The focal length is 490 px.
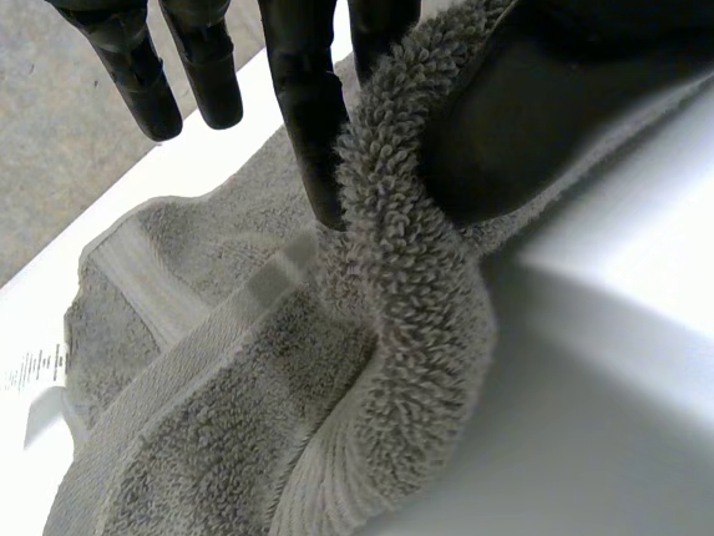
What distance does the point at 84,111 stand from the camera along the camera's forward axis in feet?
1.993

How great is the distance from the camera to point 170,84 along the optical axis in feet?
2.108

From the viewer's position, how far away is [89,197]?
25.16 inches

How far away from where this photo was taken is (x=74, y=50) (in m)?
0.583

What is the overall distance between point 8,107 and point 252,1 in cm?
32.8

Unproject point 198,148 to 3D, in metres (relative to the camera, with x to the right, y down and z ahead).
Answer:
(-0.181, -0.137, 0.563)

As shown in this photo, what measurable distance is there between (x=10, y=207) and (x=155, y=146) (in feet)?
0.610

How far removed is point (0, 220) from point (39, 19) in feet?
0.789

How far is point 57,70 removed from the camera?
581mm

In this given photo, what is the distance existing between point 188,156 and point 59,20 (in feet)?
0.718

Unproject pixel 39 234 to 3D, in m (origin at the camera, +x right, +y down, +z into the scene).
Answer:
(-0.404, -0.042, 0.626)

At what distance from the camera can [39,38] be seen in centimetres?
56.3

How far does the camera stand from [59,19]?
1.857ft

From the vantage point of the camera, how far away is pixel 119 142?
2.090 feet

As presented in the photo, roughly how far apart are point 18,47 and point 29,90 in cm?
4.5

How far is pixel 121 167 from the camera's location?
2.121ft

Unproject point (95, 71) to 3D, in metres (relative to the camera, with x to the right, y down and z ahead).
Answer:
(-0.321, -0.241, 0.600)
